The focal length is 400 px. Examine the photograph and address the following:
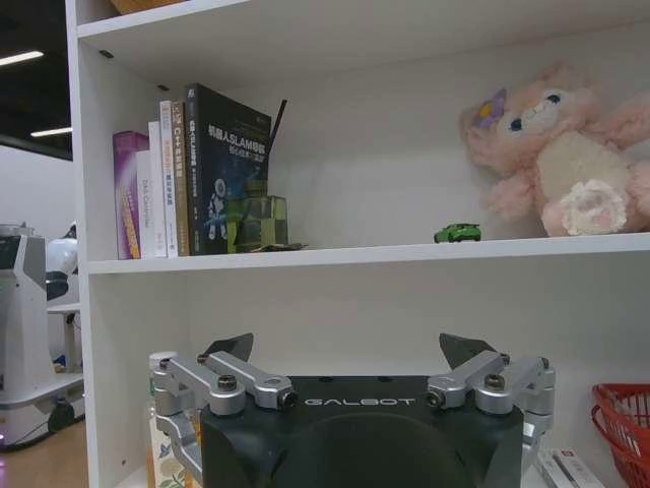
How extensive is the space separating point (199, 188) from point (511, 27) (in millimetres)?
532

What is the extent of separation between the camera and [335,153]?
2.410 feet

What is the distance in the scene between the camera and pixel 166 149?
0.612 metres

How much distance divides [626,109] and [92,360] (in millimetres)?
816

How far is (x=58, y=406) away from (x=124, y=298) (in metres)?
2.486

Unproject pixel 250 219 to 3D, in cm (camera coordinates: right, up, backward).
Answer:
(-12.1, 4.7, -64.3)

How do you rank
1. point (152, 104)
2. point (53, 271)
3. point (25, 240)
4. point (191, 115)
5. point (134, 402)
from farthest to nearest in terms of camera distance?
point (53, 271) > point (25, 240) > point (152, 104) > point (134, 402) > point (191, 115)

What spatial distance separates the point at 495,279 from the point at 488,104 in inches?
11.07

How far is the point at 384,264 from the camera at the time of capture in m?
0.713

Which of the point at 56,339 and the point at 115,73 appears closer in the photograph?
the point at 115,73

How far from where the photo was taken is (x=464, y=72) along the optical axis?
2.223 ft

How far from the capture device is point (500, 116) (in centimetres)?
60.3

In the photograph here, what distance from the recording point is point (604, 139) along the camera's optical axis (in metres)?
0.543

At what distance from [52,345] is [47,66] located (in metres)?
4.079

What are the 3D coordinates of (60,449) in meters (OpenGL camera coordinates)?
(-1.535, -1.163, -2.316)

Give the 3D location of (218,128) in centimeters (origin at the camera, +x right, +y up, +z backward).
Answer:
(-17.1, 19.1, -63.8)

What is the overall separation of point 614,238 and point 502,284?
0.259 m

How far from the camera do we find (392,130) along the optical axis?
2.325 ft

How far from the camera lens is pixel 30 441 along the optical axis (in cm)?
236.7

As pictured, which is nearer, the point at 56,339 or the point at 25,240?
the point at 25,240

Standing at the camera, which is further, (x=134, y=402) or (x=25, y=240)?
(x=25, y=240)

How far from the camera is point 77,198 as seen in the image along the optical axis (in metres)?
0.591

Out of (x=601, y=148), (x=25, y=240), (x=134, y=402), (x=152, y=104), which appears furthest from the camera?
(x=25, y=240)
